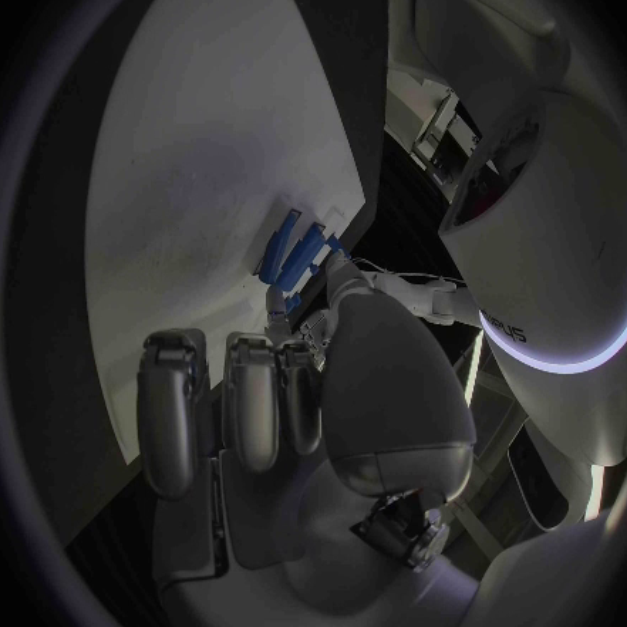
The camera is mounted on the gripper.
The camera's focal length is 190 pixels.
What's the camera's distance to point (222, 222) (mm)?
about 98 millimetres

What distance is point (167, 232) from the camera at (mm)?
about 68 millimetres

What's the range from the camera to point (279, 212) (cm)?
about 14.2 centimetres

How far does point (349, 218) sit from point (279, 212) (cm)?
about 23.7 centimetres

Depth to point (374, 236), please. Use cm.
about 116.1 centimetres

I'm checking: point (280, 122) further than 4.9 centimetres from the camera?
yep

